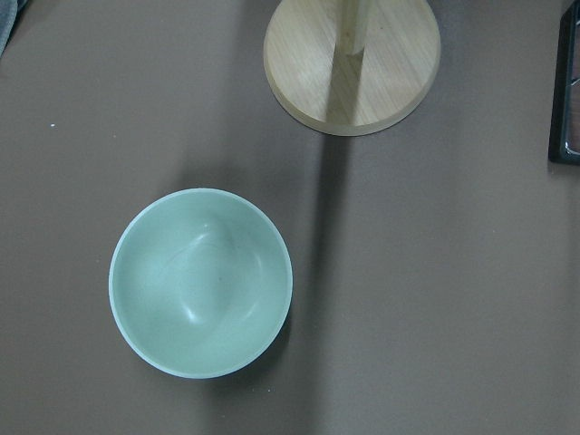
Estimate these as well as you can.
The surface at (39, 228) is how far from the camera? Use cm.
The camera is 37.5 centimetres from the surface at (39, 228).
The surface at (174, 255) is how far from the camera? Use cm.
The camera is 34.9 centimetres from the surface at (174, 255).
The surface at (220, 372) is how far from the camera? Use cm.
The camera is 29.0 centimetres from the surface at (220, 372).
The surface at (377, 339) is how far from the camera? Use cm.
The camera is 33.7 centimetres from the surface at (377, 339).
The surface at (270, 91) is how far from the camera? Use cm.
The camera is 36.9 centimetres from the surface at (270, 91).
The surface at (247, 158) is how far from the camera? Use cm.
The camera is 36.4 centimetres from the surface at (247, 158).
